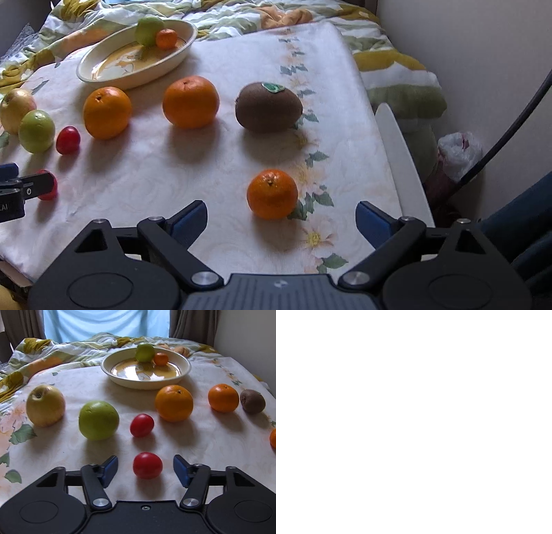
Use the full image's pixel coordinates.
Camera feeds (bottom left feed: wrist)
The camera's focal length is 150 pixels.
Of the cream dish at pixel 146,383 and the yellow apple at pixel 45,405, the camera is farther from the cream dish.
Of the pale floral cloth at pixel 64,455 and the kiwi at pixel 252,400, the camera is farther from the kiwi.
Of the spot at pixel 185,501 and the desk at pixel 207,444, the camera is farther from the desk at pixel 207,444.
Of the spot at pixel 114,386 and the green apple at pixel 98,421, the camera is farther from the spot at pixel 114,386.
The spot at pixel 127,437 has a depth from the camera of 0.206 m.
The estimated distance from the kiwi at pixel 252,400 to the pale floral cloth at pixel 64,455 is 0.323 m.
